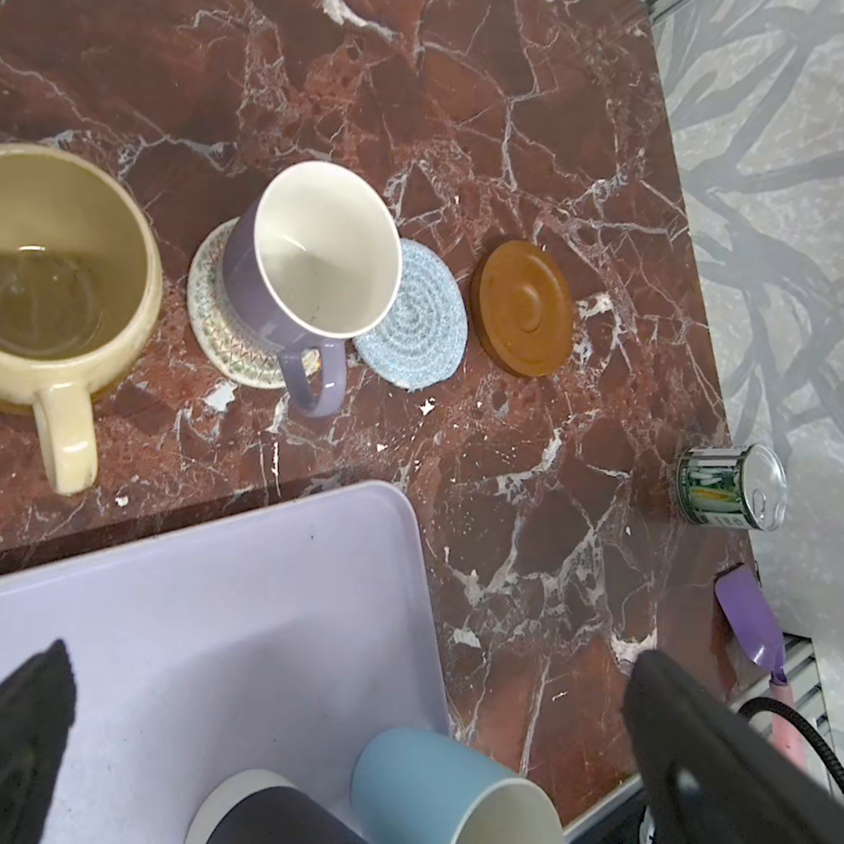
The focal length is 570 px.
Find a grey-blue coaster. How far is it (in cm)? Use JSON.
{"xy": [410, 347], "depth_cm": 42.0}
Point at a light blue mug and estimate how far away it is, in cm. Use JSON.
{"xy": [444, 807], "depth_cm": 28.0}
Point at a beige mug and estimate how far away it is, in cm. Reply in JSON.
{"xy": [31, 272], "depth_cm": 29.6}
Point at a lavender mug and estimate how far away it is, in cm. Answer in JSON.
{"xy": [314, 247], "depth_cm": 37.2}
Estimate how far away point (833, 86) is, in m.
0.589
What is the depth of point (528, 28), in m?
0.553
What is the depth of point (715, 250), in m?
0.696
